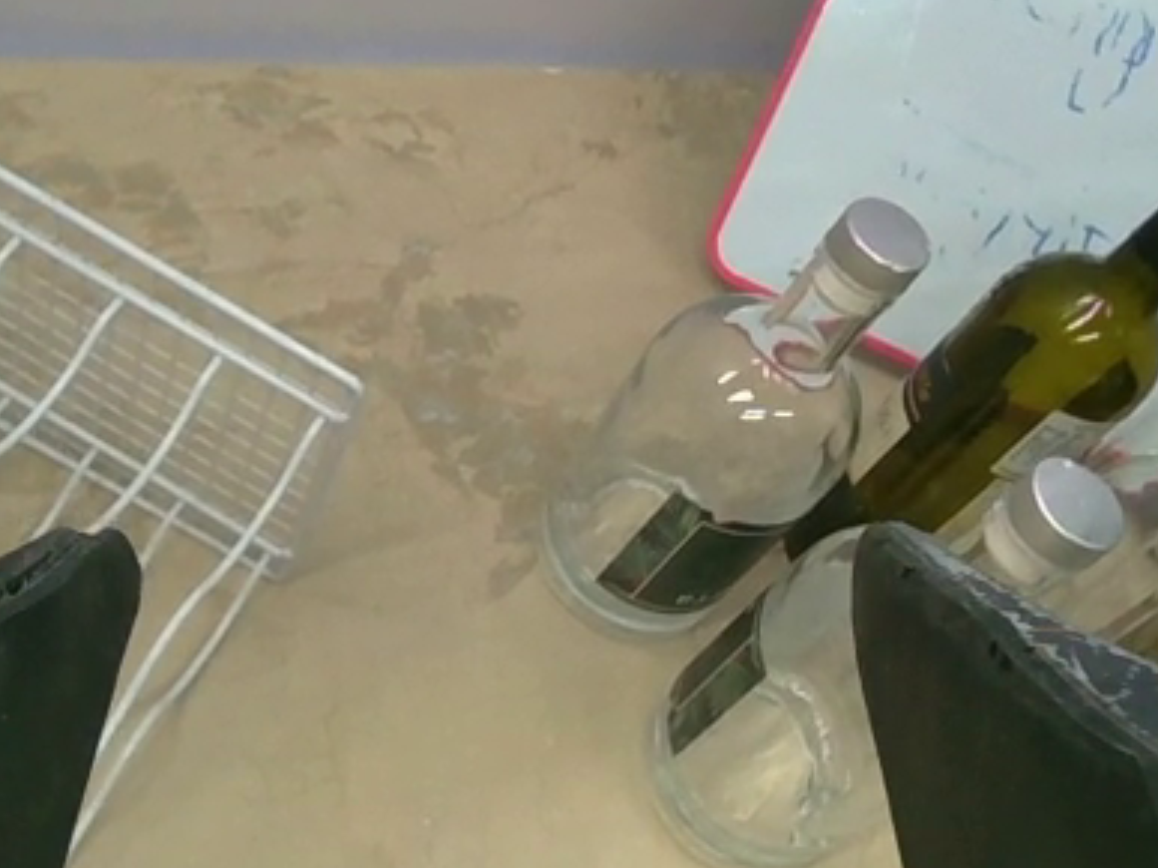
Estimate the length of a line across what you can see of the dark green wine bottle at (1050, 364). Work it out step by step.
Actual size ≈ 6.8 cm
Edges: (993, 289), (1098, 427)
Apparent size = √((1098 - 993)² + (427 - 289)²) = 173 px
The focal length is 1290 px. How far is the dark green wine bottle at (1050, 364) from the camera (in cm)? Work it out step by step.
Distance from the camera = focal length × actual size / apparent size = 1290 × 6.8 / 173 = 50.7 cm
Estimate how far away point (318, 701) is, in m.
0.51
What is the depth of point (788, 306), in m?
0.47
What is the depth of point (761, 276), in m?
0.72
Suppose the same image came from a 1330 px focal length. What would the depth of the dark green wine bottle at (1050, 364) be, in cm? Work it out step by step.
Distance from the camera = focal length × actual size / apparent size = 1330 × 6.8 / 173 = 52.3 cm
